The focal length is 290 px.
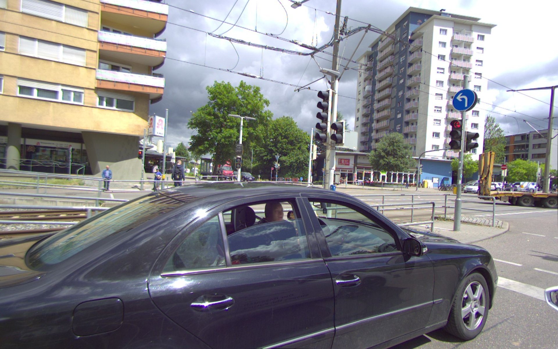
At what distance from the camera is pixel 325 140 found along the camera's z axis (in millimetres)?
7441

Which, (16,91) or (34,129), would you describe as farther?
(34,129)

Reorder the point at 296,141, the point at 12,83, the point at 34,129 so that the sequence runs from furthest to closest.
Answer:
the point at 296,141 > the point at 34,129 > the point at 12,83

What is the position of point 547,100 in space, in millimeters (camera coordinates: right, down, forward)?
(22975, -6341, 24707)

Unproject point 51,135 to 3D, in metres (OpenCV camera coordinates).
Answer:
(-18.97, -3.29, 23.69)

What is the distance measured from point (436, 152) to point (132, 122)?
62.4 m

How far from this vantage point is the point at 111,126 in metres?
22.3

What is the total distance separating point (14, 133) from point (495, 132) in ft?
324

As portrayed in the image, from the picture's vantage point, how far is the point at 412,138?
67.2 meters

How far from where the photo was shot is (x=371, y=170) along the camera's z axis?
6614cm

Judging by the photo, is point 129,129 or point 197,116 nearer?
point 129,129

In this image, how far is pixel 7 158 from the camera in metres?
20.3

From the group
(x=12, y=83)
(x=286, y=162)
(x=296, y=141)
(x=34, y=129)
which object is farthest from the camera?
(x=296, y=141)

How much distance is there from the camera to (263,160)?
2496 inches

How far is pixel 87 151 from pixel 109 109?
3.89 metres

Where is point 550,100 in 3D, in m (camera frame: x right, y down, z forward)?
(23.15, -6.25, 24.58)

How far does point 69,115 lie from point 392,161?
43.4m

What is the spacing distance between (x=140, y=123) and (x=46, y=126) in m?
7.19

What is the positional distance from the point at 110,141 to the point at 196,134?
956cm

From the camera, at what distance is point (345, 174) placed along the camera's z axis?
5896cm

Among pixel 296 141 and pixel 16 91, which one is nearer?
pixel 16 91

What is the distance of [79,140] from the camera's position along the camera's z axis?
24.7 m

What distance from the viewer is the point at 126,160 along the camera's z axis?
933 inches
